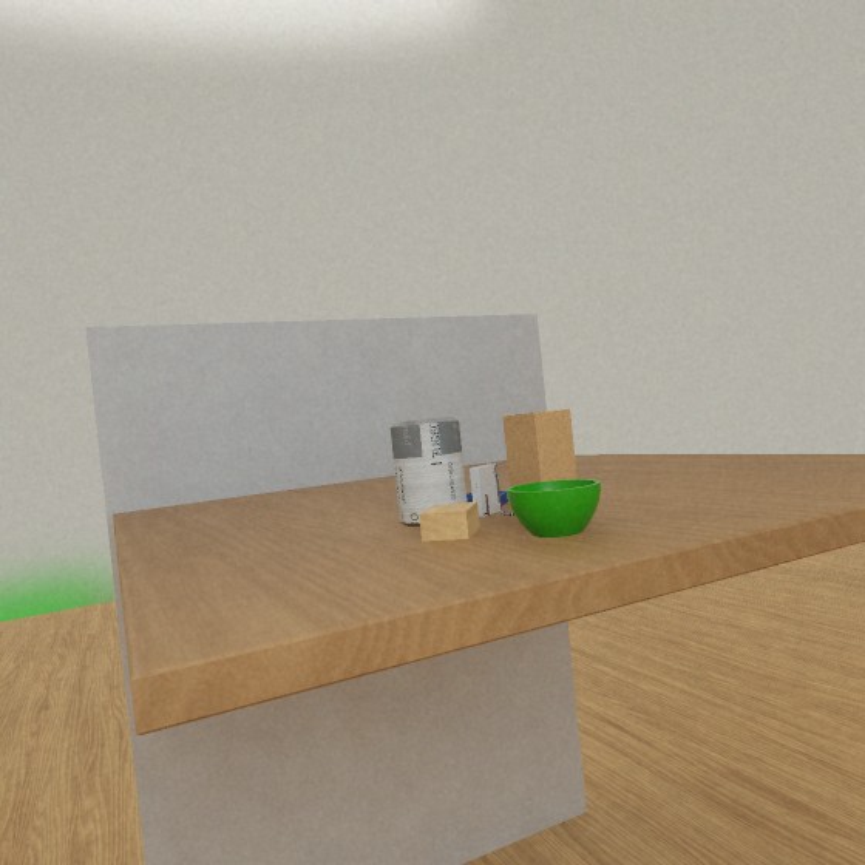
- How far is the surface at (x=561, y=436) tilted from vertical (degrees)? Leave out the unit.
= 0
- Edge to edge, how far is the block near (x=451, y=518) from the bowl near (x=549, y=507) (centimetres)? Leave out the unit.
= 4
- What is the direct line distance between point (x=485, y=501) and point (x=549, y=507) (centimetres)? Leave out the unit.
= 18
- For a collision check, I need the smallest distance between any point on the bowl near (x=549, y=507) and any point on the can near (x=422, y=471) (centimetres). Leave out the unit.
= 10
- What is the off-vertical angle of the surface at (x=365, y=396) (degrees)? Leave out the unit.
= 0
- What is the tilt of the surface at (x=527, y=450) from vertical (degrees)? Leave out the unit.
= 0
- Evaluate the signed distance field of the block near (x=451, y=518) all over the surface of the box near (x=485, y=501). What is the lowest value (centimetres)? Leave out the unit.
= 6
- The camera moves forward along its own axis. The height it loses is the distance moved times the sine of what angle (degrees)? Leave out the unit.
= 1
